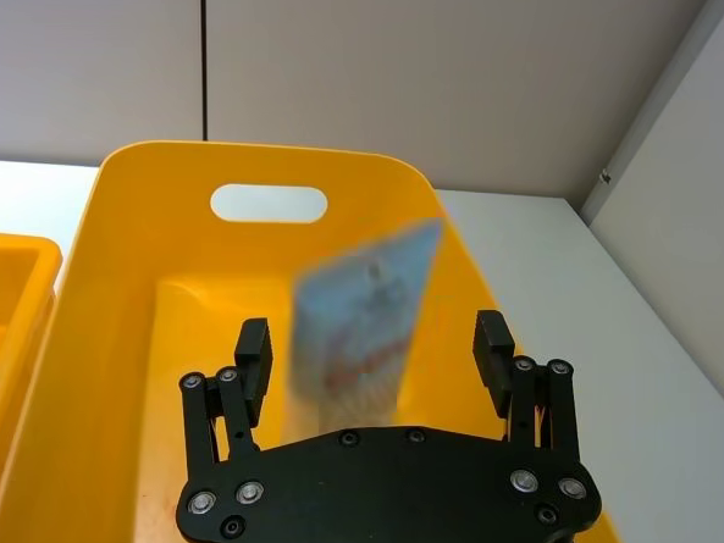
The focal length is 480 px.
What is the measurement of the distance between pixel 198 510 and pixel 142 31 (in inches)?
14.49

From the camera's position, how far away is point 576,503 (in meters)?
0.102

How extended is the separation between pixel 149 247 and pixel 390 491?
0.817 feet

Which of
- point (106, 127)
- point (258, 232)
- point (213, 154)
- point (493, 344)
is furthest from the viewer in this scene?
point (106, 127)

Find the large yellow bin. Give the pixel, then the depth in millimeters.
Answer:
[150, 204], 281 millimeters

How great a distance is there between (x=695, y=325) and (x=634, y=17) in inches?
10.17

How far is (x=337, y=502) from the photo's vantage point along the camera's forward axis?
0.101 meters

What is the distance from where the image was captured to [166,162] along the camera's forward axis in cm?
26.6

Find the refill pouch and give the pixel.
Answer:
[375,276]

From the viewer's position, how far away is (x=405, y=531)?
0.310 feet

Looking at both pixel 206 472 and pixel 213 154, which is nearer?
pixel 206 472

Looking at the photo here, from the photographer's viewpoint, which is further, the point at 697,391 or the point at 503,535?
the point at 697,391

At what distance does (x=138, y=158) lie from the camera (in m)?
0.255

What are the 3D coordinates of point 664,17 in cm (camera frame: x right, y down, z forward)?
(24.4, -20.5, 38.5)

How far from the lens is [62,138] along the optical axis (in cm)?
41.3

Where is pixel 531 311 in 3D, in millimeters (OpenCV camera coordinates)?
(144, 34, 406)

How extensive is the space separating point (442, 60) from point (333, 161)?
170mm

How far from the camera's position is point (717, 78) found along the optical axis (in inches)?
15.17

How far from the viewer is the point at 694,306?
1.329 ft
